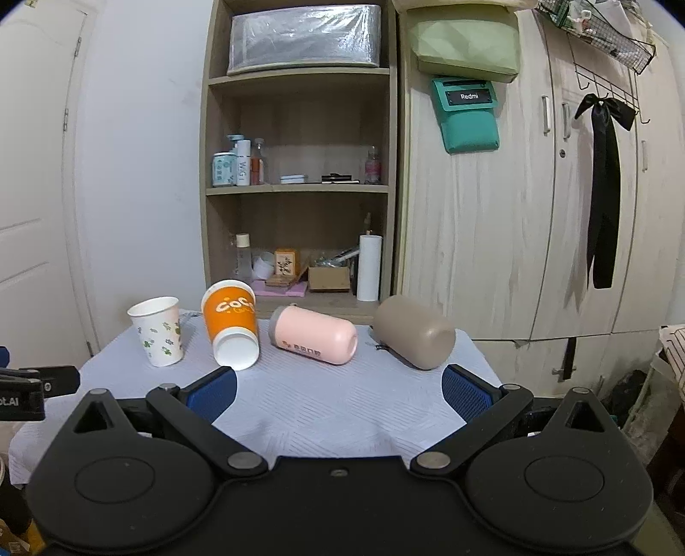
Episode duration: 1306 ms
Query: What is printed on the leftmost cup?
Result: Small green and yellowish leaf-like shapes
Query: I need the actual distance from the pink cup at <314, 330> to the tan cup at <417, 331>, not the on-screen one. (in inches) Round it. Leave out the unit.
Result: 5
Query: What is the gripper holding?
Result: The gripper isn't holding anything; its jaws are open and empty.
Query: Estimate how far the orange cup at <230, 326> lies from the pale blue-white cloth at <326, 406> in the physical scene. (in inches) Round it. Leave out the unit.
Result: 6
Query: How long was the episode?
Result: The episode lasted 1306 ms.
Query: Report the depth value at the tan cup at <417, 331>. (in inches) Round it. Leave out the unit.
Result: 16
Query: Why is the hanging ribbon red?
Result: It isn't red; it's black.
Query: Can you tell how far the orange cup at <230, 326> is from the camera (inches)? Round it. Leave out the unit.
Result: 15
